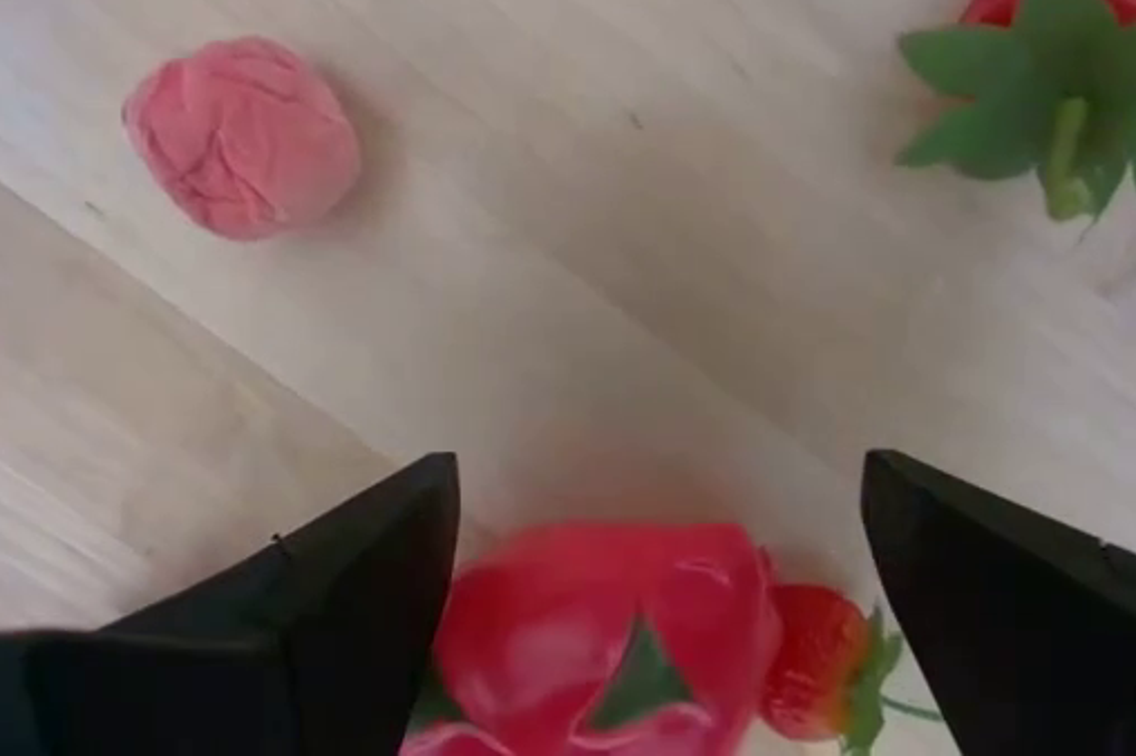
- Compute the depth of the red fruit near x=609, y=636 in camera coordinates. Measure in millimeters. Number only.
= 87
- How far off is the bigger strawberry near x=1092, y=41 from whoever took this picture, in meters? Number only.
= 0.081
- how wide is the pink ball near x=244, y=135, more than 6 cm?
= no
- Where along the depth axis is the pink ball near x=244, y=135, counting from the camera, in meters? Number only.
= 0.095
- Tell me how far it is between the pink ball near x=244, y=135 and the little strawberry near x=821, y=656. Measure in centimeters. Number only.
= 11.5
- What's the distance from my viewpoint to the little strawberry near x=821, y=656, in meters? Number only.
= 0.116
